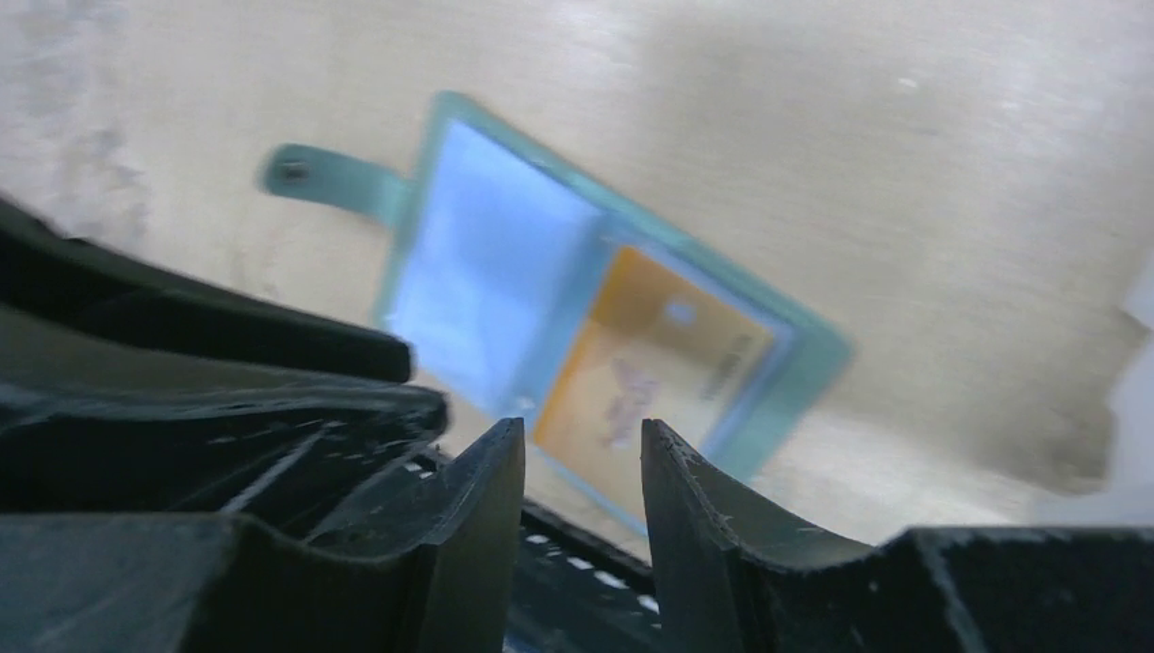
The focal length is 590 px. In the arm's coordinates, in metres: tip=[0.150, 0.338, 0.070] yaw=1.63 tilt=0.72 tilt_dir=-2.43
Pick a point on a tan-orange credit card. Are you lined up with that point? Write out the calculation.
Tan-orange credit card: pixel (667, 353)
Going straight down, the gripper lands at: (665, 372)
Offset right in the image ≈ 0.000 m
Offset up in the image ≈ 0.007 m
Image right, in the arm's axes = (cos(yaw), sin(yaw)) = (cos(1.63), sin(1.63)) = (-0.059, 0.998)
Image up, in the arm's axes = (-sin(yaw), cos(yaw)) = (-0.998, -0.059)
Move = offset right × image right + offset up × image up = 0.000 × (-0.059, 0.998) + 0.007 × (-0.998, -0.059) = (-0.007, 0.000) m
Target = tip + move = (0.150, 0.338) + (-0.007, 0.000) = (0.143, 0.338) m
Distance to move = √((-0.007)² + 0.000²) = 0.007 m
Lined up (within 0.02 m)? 0.007 < 0.02, so yes
